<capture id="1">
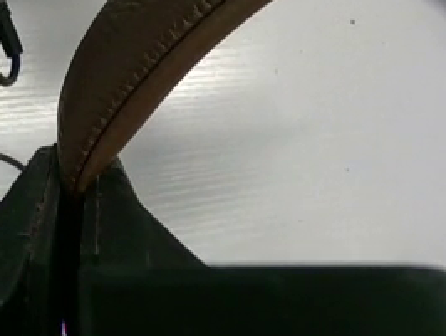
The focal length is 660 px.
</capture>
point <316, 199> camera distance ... 375 mm
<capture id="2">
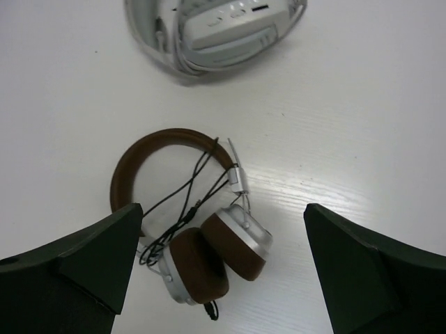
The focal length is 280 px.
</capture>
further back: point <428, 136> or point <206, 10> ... Point <428, 136>
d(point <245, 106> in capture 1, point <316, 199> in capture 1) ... 68 mm
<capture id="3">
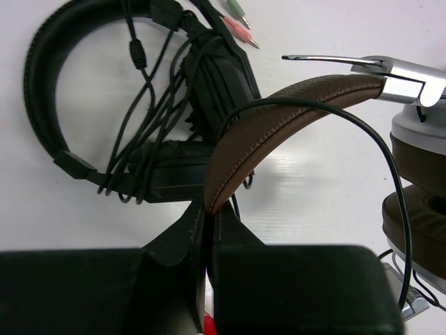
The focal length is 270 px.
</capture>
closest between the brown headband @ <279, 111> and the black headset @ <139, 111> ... The brown headband
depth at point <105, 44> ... 238 mm
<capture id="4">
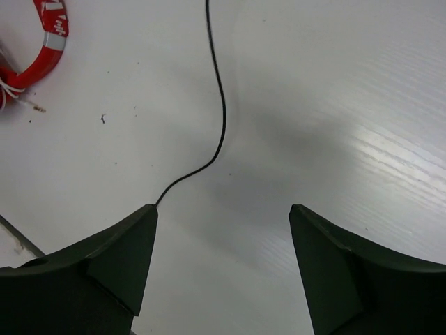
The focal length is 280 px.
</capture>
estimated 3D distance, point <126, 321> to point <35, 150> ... 305 mm
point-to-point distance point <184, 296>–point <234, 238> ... 86 mm
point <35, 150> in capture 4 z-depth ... 325 mm
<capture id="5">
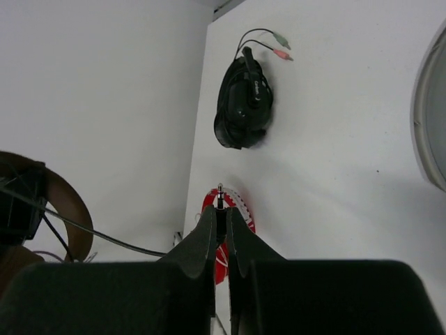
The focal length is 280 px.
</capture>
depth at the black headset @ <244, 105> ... 430 mm
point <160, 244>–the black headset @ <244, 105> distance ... 754 mm
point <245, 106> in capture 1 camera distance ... 344 mm
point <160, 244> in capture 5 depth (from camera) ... 1023 mm
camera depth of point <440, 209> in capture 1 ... 424 mm
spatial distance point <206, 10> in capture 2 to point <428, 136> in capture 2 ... 269 mm
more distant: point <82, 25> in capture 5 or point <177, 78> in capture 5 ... Point <177, 78> in capture 5
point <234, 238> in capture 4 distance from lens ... 249 mm
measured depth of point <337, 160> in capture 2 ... 310 mm
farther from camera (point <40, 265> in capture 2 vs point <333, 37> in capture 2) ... Point <333, 37> in capture 2
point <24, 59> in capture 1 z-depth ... 280 mm
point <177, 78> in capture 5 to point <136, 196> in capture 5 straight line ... 420 mm
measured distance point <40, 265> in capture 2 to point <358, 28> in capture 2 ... 379 mm
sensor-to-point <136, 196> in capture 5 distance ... 942 mm
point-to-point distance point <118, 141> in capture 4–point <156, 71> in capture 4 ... 82 mm
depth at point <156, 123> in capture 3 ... 252 mm
